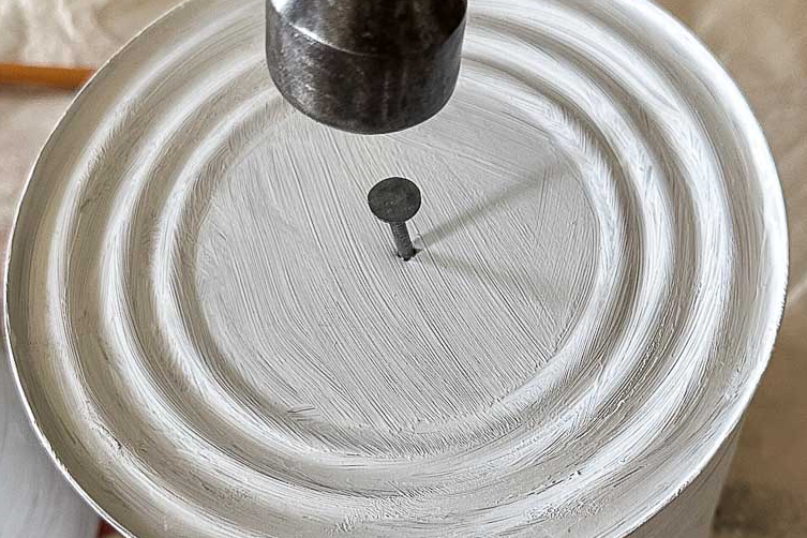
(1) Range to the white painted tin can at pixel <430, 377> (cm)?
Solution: 23.8 cm
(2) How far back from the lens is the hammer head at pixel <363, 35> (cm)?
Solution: 20.7 cm
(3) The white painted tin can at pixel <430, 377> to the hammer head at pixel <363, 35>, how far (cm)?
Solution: 5.3 cm
